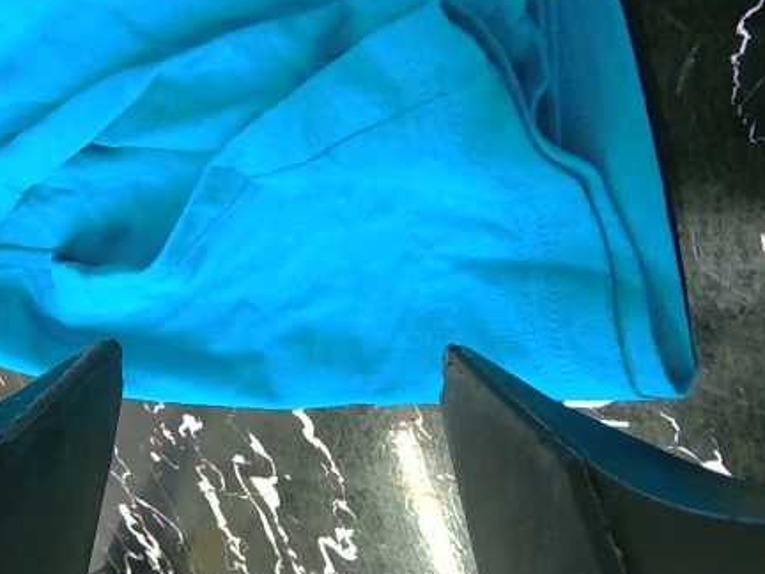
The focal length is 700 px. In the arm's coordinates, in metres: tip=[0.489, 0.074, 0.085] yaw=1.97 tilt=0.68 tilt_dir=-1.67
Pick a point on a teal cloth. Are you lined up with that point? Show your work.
Teal cloth: pixel (275, 110)
Where the gripper would land if lowered straight down: (402, 244)
Gap right in the image ≈ -0.031 m
Gap up in the image ≈ 0.036 m
Image right, in the arm's axes = (cos(yaw), sin(yaw)) = (cos(1.97), sin(1.97)) = (-0.389, 0.921)
Image up, in the arm's axes = (-sin(yaw), cos(yaw)) = (-0.921, -0.389)
Move = gap right × image right + gap up × image up = -0.031 × (-0.389, 0.921) + 0.036 × (-0.921, -0.389) = (-0.021, -0.043) m
New position = tip + move = (0.489, 0.074) + (-0.021, -0.043) = (0.468, 0.031) m
Distance to move = √((-0.021)² + (-0.043)²) = 0.048 m
Lined up (within 0.02 m)? 0.048 ≥ 0.02, so no
